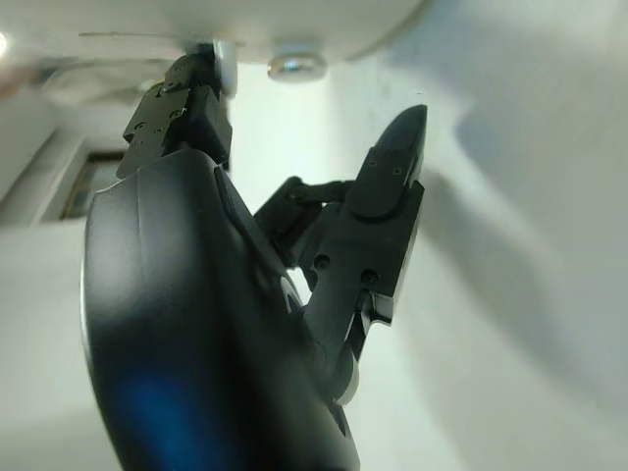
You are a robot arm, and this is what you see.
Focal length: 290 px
The surface at (x=536, y=187) vs the surface at (x=513, y=342): is the first one nearer the camera? (Y/N) Answer: Y
The surface at (x=626, y=185) or the surface at (x=525, y=238), farther from camera? Tell me briefly. Answer: The surface at (x=525, y=238), I'd say.
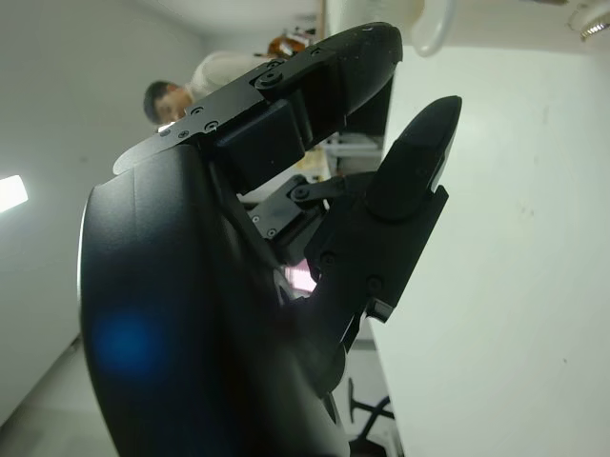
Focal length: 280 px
The surface at (x=585, y=177) vs the surface at (x=26, y=92): is the first one nearer the camera? (Y/N) Answer: Y
The surface at (x=427, y=369) or the surface at (x=472, y=197), farther from camera? Tell me briefly. Answer: The surface at (x=427, y=369), I'd say.
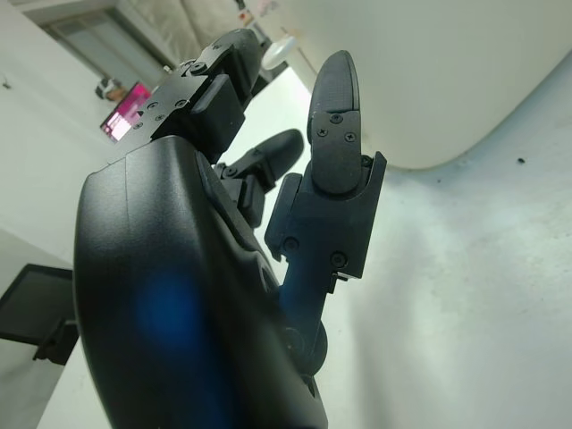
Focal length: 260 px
The surface at (x=444, y=170) vs the surface at (x=358, y=356): is the first one nearer the camera? (Y/N) Answer: N
The surface at (x=415, y=320) or the surface at (x=80, y=157), farther from camera? Tell me briefly. Answer: The surface at (x=80, y=157), I'd say.
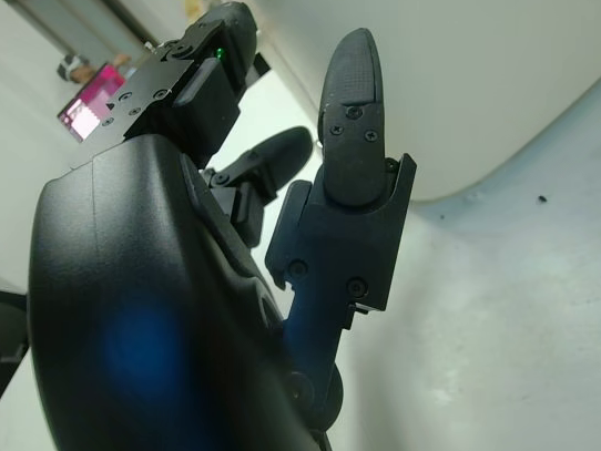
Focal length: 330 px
The surface at (x=428, y=427) vs the surface at (x=590, y=40): is the first one nearer the camera? (Y/N) Answer: Y
The surface at (x=562, y=1) or the surface at (x=579, y=366), farther from camera? Tell me briefly. Answer: The surface at (x=562, y=1), I'd say.
